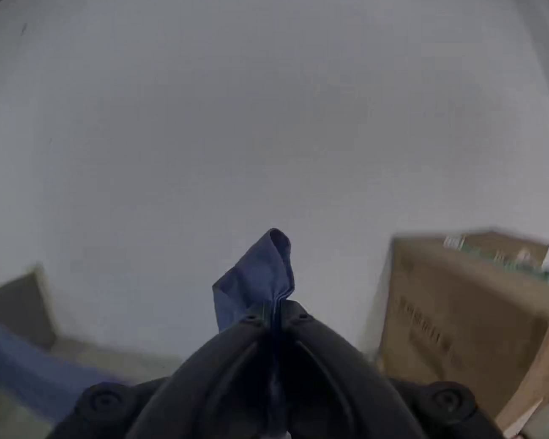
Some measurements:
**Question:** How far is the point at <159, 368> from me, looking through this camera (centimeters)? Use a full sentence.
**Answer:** The point at <159, 368> lies at roughly 75.2 cm from the camera.

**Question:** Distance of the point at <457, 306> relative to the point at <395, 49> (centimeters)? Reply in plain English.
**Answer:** Straight-line distance, the point at <395, 49> to the point at <457, 306>: 85.3 cm.

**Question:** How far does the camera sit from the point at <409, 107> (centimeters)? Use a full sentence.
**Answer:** Measured from the camera, the point at <409, 107> is 69.2 cm away.

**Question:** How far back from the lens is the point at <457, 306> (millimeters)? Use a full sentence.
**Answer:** From the lens, the point at <457, 306> is about 426 mm away.

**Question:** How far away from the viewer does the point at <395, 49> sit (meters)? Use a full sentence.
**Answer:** In camera coordinates, the point at <395, 49> has a depth of 0.657 m.

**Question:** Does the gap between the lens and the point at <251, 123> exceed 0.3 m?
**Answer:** yes

